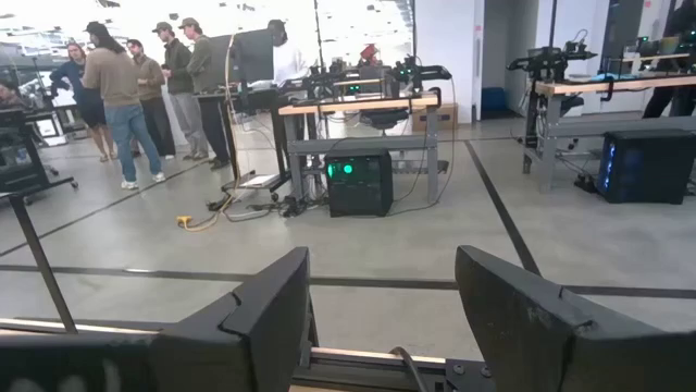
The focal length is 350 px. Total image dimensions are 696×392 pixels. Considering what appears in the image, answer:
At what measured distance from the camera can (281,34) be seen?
303.3cm

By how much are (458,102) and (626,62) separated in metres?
3.222

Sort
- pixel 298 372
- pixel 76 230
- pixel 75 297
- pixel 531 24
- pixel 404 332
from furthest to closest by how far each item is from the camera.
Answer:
pixel 531 24 > pixel 76 230 > pixel 75 297 > pixel 404 332 > pixel 298 372

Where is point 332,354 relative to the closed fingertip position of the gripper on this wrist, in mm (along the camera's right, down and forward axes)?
(-24, 114, 189)

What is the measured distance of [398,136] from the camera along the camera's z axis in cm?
268.2

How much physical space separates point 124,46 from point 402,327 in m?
3.773

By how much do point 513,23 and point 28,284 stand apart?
6.224 m

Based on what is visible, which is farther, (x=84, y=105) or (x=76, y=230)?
(x=84, y=105)

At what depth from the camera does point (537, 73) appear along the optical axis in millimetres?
2849

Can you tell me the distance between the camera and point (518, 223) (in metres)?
2.362

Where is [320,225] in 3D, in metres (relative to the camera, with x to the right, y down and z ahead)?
(-0.204, 0.208, 2.600)

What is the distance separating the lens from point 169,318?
67.80 inches

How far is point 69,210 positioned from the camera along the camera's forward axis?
329.4 centimetres

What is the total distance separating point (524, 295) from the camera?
72 mm

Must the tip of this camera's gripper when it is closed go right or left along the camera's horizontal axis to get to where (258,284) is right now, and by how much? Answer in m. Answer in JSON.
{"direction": "left", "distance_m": 0.030}

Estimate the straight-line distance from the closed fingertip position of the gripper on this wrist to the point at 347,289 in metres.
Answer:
1.786

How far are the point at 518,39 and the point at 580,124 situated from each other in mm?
3253

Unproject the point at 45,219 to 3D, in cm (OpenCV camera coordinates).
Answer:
(-270.4, 19.5, 312.1)

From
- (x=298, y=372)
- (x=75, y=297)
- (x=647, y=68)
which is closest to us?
(x=298, y=372)

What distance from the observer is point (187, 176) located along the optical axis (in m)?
4.117

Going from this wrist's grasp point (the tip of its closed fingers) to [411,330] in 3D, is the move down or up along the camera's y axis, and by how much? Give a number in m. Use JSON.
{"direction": "down", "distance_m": 0.551}

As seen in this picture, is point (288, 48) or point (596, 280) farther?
point (288, 48)

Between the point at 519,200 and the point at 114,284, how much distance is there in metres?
2.809

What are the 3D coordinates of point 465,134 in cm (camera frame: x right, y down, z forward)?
(169.2, -90.4, 506.7)

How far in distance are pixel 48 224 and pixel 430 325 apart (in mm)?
3291

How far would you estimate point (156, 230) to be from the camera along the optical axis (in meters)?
2.750

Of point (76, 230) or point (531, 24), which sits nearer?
point (76, 230)
